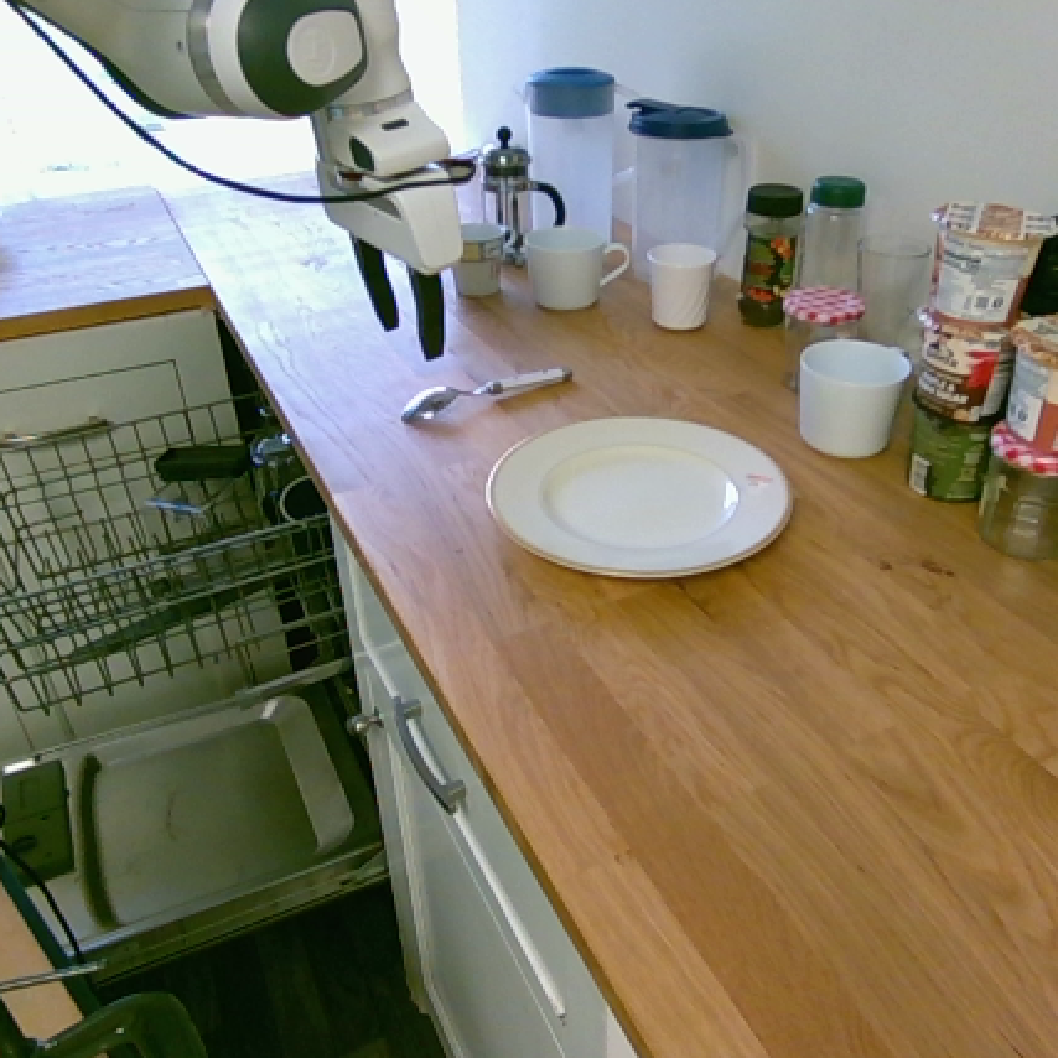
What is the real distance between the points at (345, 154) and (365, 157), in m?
0.029
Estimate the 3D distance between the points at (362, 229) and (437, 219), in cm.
11.9
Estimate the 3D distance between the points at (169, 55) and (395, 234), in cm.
20.0
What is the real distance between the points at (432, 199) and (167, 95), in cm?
19.9
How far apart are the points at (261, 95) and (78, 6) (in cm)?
12.8
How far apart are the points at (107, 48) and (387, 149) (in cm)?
19.8
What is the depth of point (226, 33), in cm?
63.1
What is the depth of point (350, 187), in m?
0.827
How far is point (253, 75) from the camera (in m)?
0.639
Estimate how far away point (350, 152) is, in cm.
74.5
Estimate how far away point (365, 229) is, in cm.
83.3
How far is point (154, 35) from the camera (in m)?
0.663
